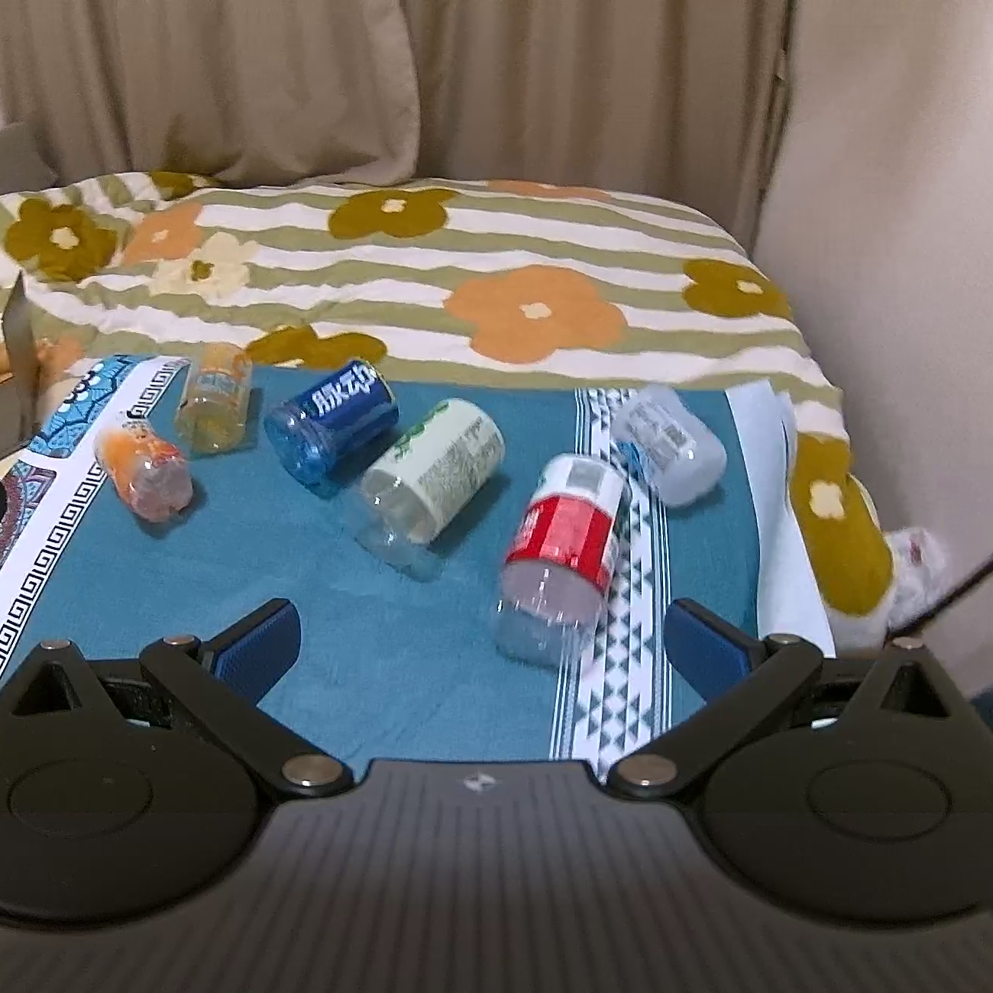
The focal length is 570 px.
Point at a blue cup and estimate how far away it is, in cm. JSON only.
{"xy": [332, 428], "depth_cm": 39.0}
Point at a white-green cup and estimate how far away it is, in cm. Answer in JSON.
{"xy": [431, 482], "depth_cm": 35.0}
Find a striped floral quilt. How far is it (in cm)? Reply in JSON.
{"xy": [431, 260], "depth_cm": 99.0}
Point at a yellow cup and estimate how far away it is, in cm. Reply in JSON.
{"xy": [214, 409], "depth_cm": 41.2}
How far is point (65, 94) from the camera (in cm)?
105.5
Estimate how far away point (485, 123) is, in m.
1.262
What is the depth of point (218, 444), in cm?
43.3
